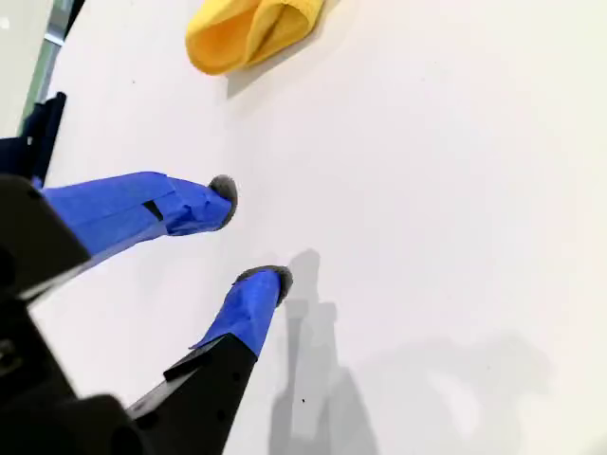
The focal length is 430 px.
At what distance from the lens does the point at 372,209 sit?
174 millimetres

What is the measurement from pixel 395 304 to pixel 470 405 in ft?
0.13

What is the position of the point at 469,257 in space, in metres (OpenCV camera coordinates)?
(0.054, 0.010, 0.141)

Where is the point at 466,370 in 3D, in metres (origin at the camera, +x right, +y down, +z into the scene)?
(0.050, 0.045, 0.134)

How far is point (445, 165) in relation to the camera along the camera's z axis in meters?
0.15

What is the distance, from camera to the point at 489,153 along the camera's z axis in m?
0.14

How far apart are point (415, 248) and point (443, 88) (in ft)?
0.20

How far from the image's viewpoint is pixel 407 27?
18.3cm

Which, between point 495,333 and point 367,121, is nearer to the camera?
point 495,333

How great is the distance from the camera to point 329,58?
0.713ft

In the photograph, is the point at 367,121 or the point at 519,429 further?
the point at 367,121

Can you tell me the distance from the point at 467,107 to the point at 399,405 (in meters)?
0.11

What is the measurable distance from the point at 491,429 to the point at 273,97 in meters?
0.19

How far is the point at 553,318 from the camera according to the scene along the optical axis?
0.12 meters

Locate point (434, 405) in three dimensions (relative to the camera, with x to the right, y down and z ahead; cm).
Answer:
(4.1, 5.7, 13.8)

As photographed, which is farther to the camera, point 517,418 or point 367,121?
point 367,121

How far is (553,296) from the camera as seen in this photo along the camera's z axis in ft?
0.40

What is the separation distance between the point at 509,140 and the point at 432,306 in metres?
0.06

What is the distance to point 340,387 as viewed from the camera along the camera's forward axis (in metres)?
0.16

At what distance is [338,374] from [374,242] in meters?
0.05

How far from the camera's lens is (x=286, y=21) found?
0.23 m
